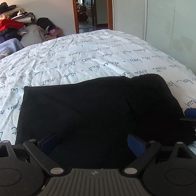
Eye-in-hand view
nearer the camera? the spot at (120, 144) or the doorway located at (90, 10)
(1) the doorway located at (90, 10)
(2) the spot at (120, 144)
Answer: (2) the spot at (120, 144)
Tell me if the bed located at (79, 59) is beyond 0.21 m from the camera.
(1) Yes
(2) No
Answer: (1) Yes
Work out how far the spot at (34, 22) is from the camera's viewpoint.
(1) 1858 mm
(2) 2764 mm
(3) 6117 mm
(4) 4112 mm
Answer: (1) 1858 mm
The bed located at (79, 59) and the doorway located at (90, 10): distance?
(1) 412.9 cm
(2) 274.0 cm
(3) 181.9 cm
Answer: (1) 412.9 cm
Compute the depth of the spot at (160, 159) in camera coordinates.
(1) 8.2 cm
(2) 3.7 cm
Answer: (1) 8.2 cm
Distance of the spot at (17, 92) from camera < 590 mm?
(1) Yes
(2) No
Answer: (1) Yes
